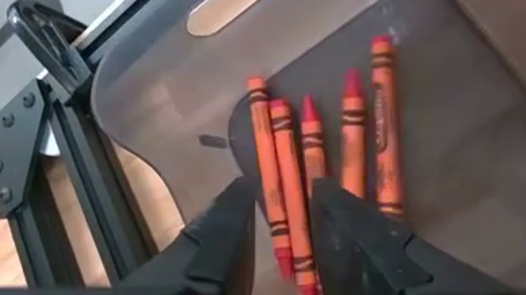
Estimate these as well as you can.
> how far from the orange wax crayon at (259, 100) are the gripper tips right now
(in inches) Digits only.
4
